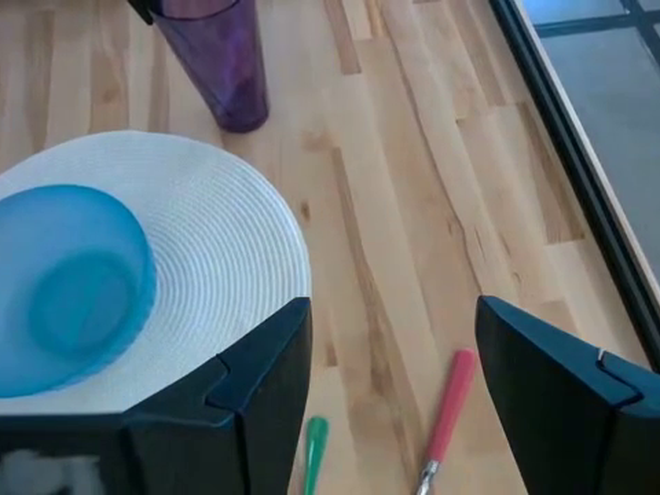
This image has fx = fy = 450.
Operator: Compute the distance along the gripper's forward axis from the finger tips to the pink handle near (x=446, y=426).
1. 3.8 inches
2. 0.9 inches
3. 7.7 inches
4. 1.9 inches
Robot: 3. 7.7 inches
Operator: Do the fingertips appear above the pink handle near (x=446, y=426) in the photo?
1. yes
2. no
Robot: 1. yes
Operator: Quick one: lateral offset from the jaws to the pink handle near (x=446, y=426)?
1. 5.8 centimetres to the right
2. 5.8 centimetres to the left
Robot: 1. 5.8 centimetres to the right
